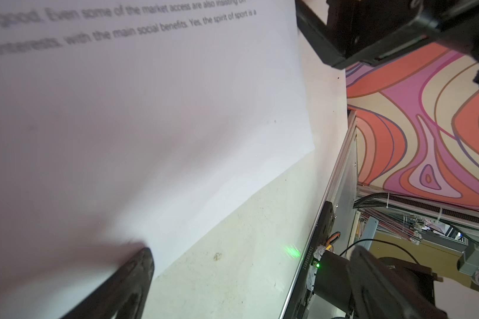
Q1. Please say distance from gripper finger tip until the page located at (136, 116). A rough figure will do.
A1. around 8 centimetres

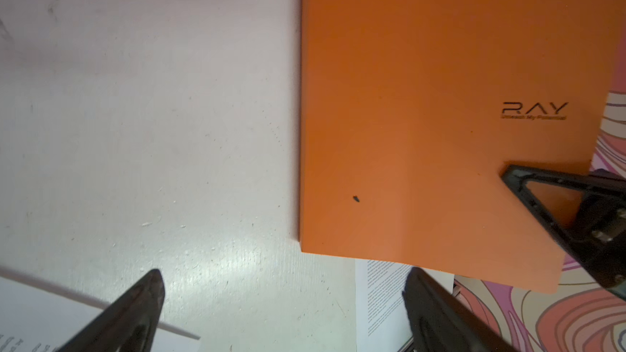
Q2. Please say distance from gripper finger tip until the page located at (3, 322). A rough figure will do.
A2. around 19 centimetres

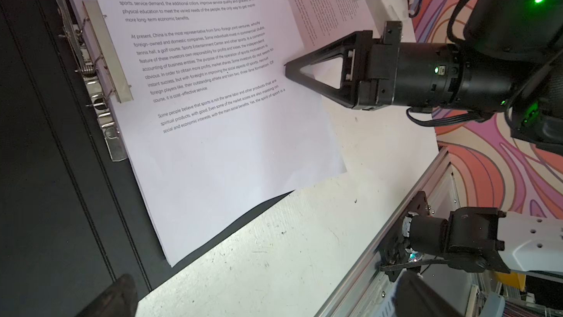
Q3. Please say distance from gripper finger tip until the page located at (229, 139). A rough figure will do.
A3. around 19 centimetres

